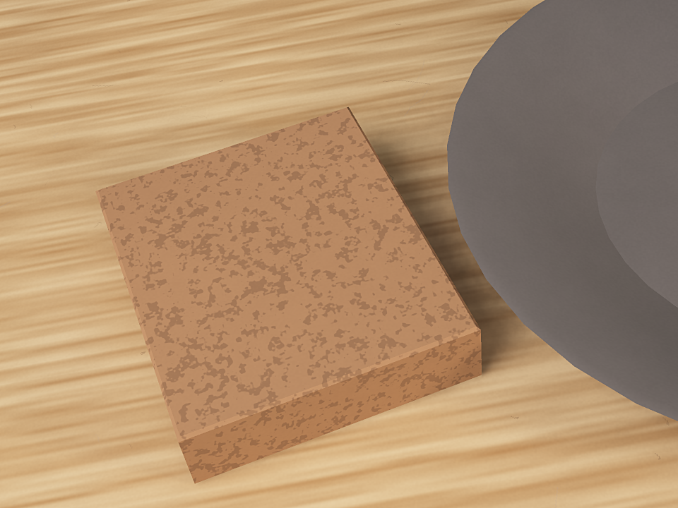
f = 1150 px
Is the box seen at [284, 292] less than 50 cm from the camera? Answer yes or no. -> yes
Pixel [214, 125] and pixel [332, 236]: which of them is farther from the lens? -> pixel [214, 125]
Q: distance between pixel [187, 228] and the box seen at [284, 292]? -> ~3.6 cm
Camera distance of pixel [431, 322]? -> ~27.6 cm
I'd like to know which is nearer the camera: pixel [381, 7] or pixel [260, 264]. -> pixel [260, 264]
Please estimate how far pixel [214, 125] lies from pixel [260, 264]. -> ~8.3 cm
